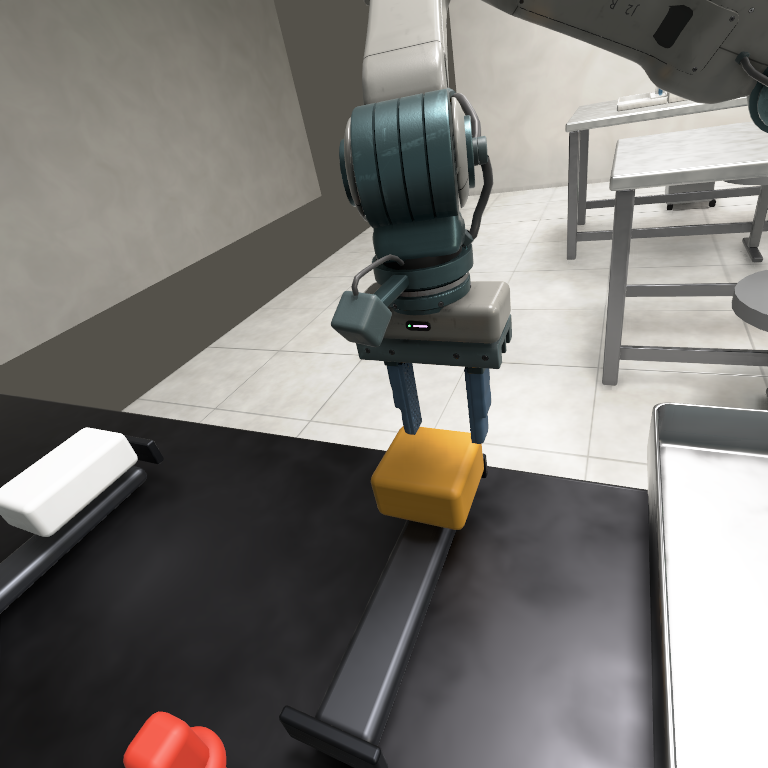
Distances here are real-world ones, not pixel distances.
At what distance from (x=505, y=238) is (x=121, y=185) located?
11.654 ft

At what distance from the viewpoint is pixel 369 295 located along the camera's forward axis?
259 millimetres

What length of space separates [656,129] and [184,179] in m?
4.725

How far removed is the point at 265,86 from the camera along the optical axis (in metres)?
6.002

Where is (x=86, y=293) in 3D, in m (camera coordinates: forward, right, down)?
(4.164, -2.640, -0.803)

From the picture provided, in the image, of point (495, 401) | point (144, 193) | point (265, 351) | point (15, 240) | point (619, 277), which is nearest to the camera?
point (619, 277)

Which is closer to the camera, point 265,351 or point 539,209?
point 265,351

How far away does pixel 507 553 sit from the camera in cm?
44.5

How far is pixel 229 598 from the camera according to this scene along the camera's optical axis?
461 millimetres

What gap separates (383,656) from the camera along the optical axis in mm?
354

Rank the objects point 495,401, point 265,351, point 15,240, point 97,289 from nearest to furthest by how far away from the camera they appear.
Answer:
point 495,401, point 265,351, point 15,240, point 97,289

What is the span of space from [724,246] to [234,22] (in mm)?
5706

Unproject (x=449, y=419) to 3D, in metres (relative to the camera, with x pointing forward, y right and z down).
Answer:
(2.013, 0.281, 0.152)

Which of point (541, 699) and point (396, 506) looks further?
point (396, 506)

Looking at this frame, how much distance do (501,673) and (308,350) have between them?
8.412 ft

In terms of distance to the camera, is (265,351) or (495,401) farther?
(265,351)

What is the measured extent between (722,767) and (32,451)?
0.926 metres

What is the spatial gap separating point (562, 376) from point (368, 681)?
1.974 metres

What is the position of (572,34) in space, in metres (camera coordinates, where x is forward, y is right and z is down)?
(0.487, 0.195, -0.362)

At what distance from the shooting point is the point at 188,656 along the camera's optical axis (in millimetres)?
418

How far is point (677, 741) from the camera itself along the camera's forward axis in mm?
299

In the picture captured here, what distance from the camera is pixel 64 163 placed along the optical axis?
392.3 cm

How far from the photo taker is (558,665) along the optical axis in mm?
356
